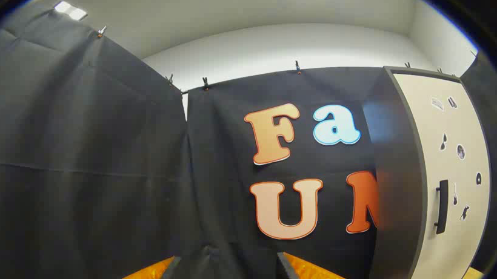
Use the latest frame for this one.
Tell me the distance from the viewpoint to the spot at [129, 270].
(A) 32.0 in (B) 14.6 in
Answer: (B)
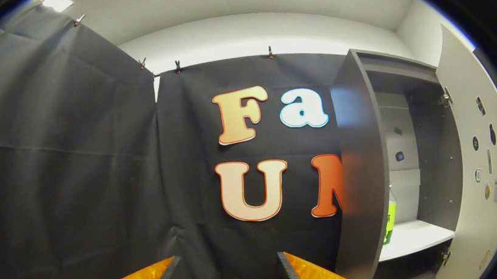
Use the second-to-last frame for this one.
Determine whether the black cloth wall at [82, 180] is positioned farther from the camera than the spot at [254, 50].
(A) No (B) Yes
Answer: (A)
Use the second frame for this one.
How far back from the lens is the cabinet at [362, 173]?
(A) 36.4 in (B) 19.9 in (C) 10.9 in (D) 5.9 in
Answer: (B)
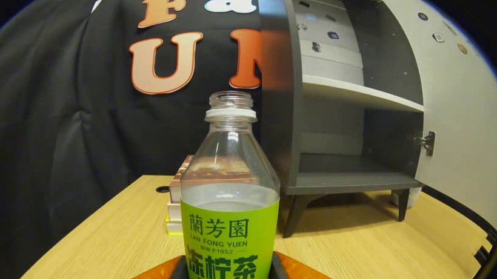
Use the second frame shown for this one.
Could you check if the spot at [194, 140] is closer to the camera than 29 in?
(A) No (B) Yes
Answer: (A)
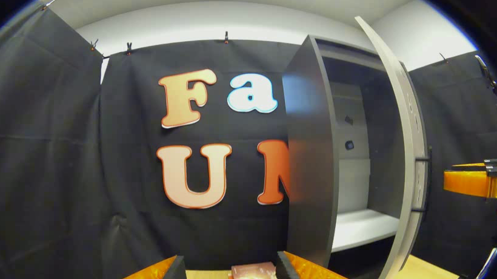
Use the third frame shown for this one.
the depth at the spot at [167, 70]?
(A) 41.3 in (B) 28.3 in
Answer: (B)
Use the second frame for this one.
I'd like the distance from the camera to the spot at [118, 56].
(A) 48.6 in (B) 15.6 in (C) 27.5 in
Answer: (C)
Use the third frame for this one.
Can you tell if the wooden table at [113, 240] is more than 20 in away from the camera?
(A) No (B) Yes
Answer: (A)
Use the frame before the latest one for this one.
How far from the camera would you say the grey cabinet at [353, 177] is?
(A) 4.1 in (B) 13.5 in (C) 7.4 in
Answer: (B)
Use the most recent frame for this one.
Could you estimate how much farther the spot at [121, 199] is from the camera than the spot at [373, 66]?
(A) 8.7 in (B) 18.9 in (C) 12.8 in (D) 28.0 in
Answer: (A)
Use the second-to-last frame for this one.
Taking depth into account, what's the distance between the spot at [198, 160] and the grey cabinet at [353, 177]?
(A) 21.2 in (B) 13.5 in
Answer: (B)
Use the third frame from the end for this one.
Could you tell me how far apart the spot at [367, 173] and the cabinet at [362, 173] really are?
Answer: 1.2 in
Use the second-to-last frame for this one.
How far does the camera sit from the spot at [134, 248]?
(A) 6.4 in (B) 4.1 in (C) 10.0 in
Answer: (C)
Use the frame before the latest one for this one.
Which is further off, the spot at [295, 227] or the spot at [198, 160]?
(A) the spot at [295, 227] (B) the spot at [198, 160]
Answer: (A)
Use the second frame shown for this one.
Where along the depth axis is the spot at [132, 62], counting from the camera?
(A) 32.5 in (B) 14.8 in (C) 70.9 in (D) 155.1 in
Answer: (A)
